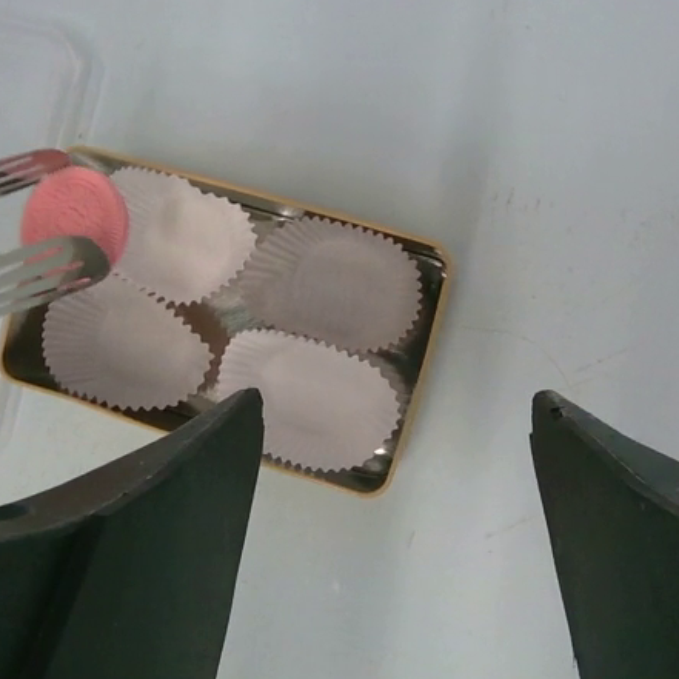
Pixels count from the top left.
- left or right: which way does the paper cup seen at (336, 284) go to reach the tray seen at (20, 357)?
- left
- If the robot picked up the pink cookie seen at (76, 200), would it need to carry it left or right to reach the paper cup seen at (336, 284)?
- right
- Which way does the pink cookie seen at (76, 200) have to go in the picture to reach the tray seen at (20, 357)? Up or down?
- down
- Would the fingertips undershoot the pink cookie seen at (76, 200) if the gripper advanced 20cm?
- no
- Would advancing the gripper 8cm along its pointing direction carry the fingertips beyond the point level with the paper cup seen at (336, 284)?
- no
